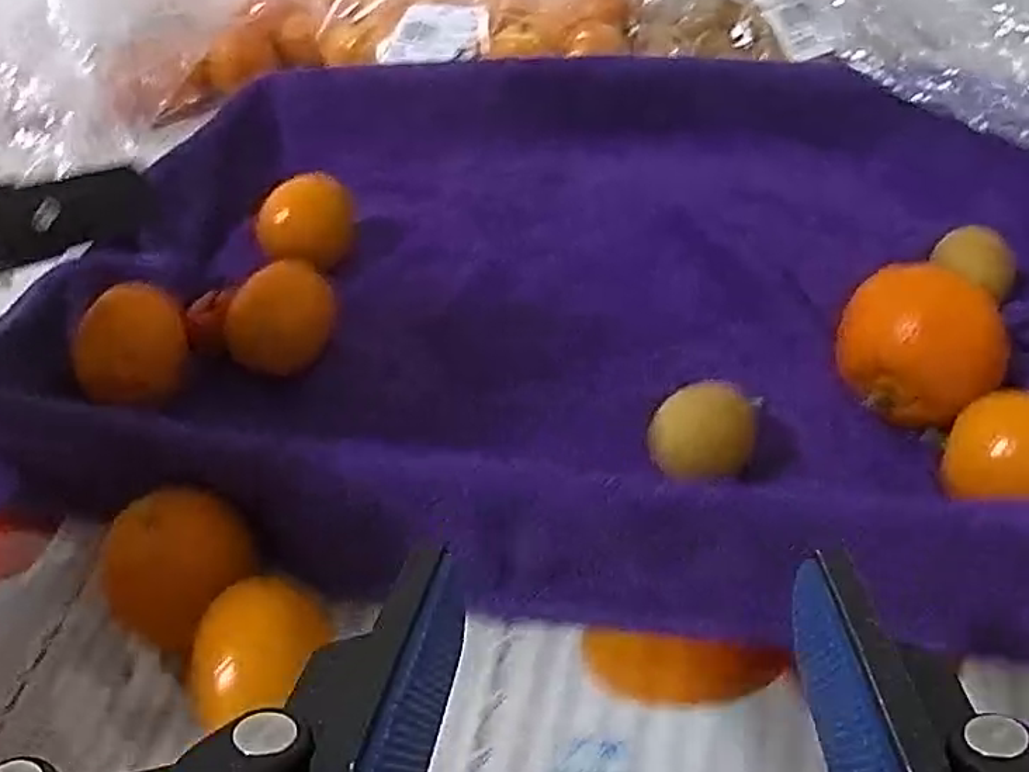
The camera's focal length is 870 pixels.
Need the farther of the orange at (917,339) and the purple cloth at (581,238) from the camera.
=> The purple cloth.
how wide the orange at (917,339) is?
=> Around 4 cm.
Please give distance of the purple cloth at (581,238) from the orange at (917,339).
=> Around 13 cm.
